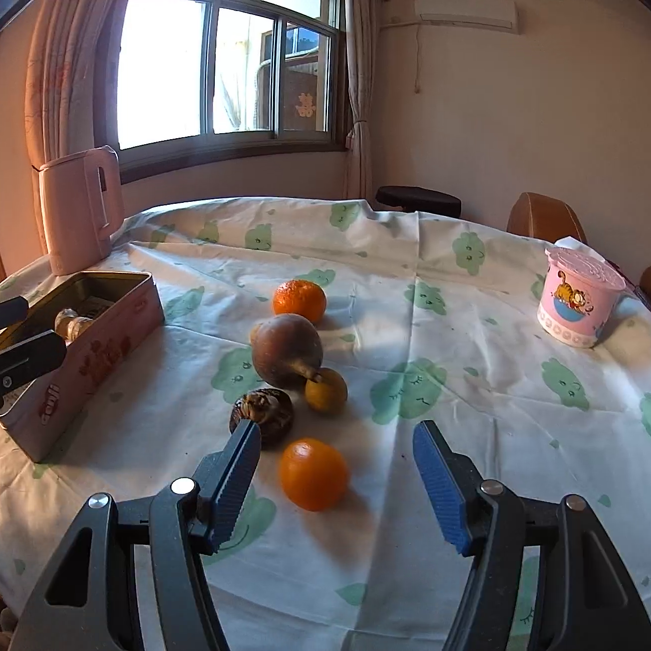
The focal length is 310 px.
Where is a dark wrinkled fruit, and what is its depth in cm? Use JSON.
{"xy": [262, 413], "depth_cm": 16.2}
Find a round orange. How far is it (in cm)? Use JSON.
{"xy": [313, 473], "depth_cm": 13.0}
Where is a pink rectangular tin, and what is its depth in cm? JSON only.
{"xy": [96, 346], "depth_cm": 18.8}
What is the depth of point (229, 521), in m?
0.071
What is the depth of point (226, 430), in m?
0.176
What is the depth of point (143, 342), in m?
0.242
